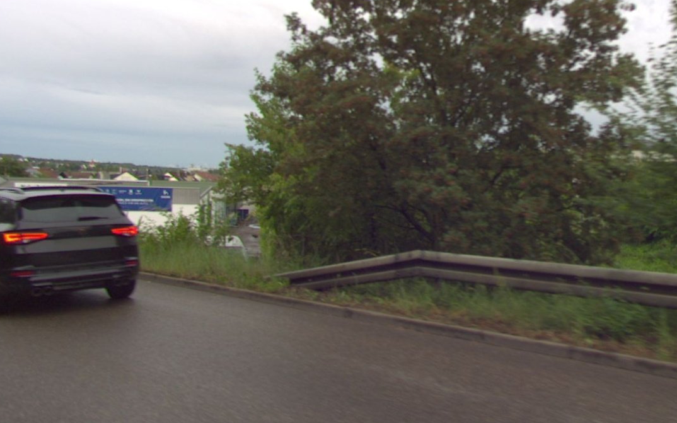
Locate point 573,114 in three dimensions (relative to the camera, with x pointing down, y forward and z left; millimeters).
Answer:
(-1509, 9593, -3765)

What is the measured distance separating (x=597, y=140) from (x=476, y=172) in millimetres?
2662

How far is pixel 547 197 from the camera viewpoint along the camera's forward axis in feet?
32.0

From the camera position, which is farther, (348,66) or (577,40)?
(348,66)

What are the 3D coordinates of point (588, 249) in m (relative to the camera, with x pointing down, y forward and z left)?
(0.64, 10.13, -4.19)

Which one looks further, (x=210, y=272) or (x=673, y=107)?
(x=210, y=272)

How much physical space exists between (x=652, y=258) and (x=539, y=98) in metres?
3.62

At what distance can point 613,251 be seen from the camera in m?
10.3

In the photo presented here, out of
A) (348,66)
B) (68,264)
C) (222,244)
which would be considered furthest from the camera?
(222,244)

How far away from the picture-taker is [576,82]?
9083 millimetres

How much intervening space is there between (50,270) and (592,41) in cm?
778

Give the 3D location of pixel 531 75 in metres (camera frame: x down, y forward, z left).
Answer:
(-2.25, 10.27, -3.28)

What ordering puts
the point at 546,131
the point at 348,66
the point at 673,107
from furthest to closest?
the point at 348,66 > the point at 546,131 > the point at 673,107

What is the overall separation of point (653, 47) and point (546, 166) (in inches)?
107

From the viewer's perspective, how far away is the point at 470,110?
11.3 m

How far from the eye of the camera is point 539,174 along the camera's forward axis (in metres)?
10.7

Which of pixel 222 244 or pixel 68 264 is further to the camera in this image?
pixel 222 244

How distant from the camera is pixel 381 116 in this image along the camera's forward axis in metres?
9.29

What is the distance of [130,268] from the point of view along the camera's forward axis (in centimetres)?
776

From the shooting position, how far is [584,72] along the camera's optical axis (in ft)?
30.9

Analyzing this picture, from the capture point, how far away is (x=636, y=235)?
9673mm

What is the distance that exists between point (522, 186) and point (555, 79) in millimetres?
2130

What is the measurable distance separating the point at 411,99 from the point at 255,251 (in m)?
3.79
